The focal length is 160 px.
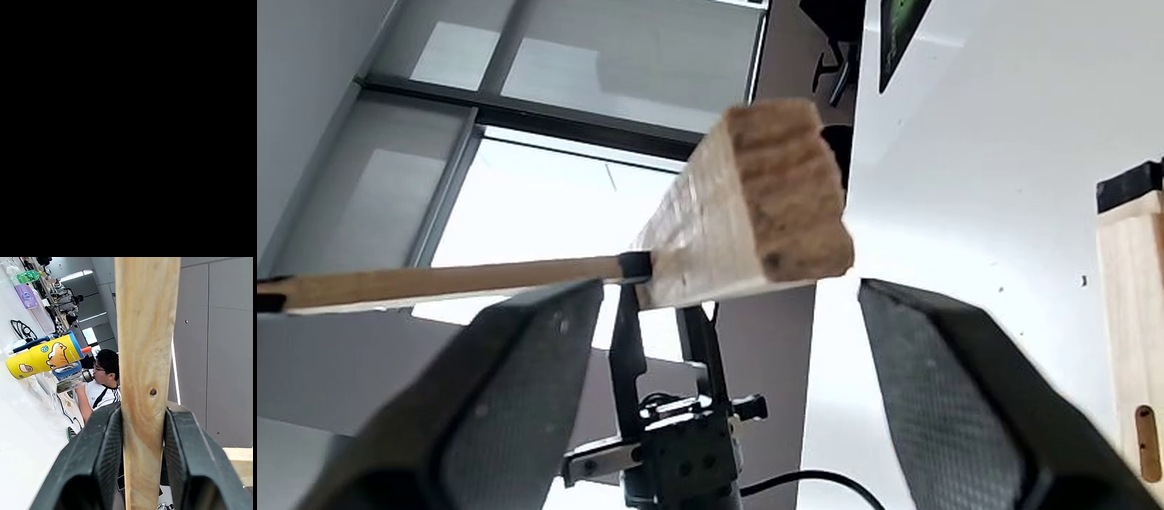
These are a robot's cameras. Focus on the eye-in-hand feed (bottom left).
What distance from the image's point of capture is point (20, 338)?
0.723 metres

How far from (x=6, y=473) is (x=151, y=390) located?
1.192ft

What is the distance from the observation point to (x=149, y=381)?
70 mm

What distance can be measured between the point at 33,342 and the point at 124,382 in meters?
0.551

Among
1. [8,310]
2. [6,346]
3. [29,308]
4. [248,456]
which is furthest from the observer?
[29,308]

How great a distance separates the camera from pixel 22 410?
462 mm

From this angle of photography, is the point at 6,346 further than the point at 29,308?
No

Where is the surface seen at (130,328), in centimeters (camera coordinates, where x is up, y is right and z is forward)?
(2.2, 0.2, 6.6)

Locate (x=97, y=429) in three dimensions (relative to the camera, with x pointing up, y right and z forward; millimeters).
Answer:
(-19, -12, 65)

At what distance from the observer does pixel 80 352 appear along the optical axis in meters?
0.537

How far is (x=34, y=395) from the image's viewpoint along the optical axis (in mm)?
585

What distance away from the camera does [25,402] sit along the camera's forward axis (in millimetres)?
501

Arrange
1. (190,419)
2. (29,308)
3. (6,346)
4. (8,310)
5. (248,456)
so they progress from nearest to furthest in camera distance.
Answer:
(190,419) → (248,456) → (6,346) → (8,310) → (29,308)

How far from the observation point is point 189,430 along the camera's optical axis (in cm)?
5.9

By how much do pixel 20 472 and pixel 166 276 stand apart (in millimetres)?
420

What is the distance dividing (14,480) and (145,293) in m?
0.397

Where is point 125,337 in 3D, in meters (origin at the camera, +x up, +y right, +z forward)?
(0.019, 0.000, 0.067)

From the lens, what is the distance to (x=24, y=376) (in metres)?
0.531

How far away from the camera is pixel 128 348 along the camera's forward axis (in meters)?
0.068

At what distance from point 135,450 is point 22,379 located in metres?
0.588

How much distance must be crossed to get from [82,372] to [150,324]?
0.811 metres

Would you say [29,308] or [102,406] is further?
[29,308]

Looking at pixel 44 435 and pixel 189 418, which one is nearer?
pixel 189 418
